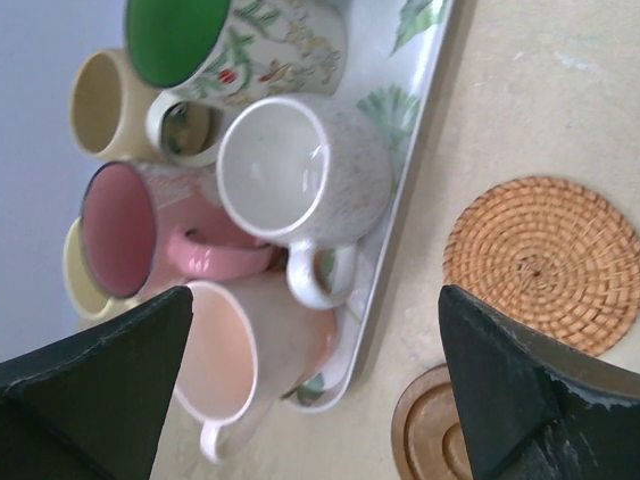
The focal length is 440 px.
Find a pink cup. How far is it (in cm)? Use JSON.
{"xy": [157, 229], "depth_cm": 24.6}
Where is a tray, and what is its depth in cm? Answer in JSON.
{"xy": [395, 3], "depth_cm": 30.1}
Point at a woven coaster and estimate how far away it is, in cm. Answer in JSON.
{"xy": [541, 248], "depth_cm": 25.0}
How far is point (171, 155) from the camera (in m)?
0.32
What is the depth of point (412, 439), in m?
0.29
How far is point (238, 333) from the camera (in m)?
0.33
